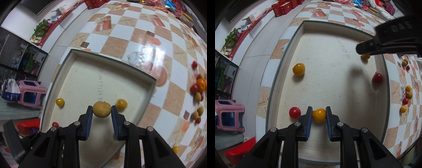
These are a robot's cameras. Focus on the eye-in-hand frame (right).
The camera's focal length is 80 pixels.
Q1. Determine whether the spot at (370, 99) is located at a distance greater than 10 inches from the camera.
A. Yes
B. No
A1. B.

Q2. Determine whether the spot at (332, 72) is located at a distance greater than 2 inches from the camera.
A. No
B. Yes
A2. B.

Q3. Determine whether the red tomato seen at (294, 112) is located at a distance greater than 10 inches from the camera.
A. No
B. Yes
A3. A.

